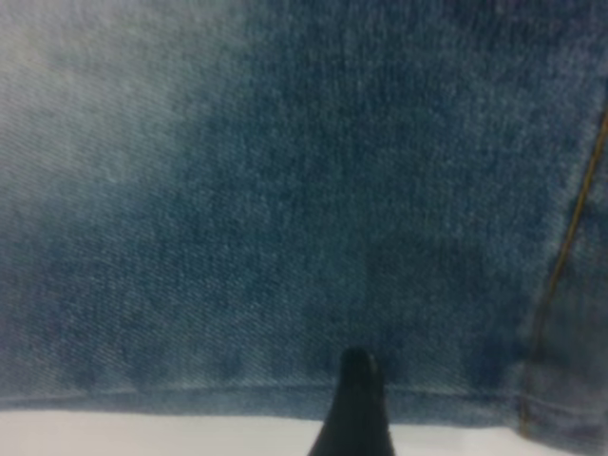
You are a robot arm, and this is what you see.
The estimated depth of the spot at <506, 155> from the camera is 11.3 cm.
The image puts the spot at <465, 282> at a depth of 11.8 cm.
distance from the spot at <506, 155> to the spot at <321, 370> is roughly 6.0 cm
From where the picture was taken, the spot at <105, 312> is about 13.6 cm away.
From the lens, the spot at <522, 305> is about 11.9 cm away.
The camera depth at the spot at <330, 399> is 13.0 cm.
The spot at <321, 370> is at a depth of 12.8 cm.
